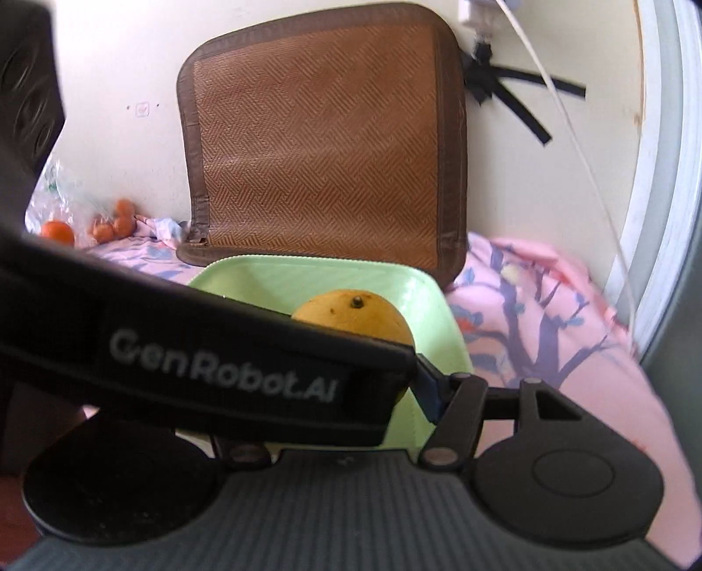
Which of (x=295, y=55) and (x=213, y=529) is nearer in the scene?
(x=213, y=529)

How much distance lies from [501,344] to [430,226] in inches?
7.20

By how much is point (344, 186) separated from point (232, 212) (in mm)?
170

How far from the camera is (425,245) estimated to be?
0.38 m

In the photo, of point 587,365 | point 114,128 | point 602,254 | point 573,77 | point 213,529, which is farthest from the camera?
point 114,128

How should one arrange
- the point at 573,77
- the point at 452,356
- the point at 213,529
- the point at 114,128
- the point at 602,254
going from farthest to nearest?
the point at 114,128 > the point at 602,254 > the point at 573,77 > the point at 452,356 > the point at 213,529

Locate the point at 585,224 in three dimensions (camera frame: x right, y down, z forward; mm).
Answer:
(326, -77, 347)

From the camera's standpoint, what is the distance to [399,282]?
0.812ft

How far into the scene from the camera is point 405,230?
15.42 inches

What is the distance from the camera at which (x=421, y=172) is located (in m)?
0.35

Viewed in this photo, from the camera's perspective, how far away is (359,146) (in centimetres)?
35.7

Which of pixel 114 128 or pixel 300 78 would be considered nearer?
pixel 300 78

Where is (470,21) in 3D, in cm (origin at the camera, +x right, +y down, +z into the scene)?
(14.0, -28.4, 25.3)

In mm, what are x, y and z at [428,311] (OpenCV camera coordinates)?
(57, 20, 214)

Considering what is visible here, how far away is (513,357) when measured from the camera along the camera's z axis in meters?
0.23

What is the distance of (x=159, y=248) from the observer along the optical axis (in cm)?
42.9

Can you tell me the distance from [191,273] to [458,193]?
323 millimetres

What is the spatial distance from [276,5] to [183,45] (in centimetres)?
15.8

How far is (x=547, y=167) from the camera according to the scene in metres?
0.33

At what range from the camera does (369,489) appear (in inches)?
1.86

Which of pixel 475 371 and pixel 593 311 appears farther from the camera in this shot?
pixel 593 311

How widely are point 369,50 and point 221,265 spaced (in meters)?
0.29

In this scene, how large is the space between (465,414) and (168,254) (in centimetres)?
43.6
